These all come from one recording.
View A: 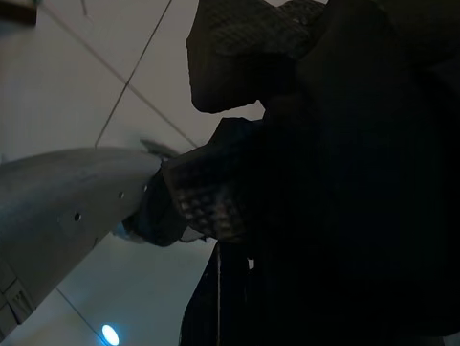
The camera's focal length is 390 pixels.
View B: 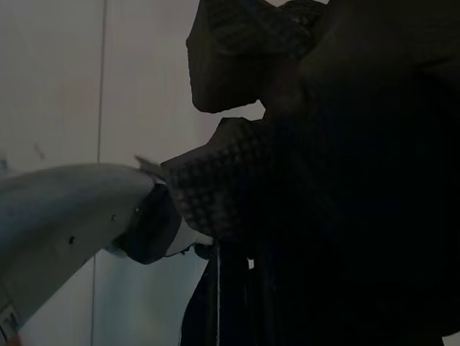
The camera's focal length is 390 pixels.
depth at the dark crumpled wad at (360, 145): 6 cm
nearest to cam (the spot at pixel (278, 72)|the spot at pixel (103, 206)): the spot at pixel (278, 72)
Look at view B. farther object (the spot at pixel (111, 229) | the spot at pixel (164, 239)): the spot at pixel (164, 239)
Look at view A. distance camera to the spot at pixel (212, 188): 7 cm
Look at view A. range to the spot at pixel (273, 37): 7 cm
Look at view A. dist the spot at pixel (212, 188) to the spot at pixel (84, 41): 81 cm
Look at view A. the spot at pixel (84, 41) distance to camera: 78 cm
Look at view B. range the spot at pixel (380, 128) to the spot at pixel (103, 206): 23 cm
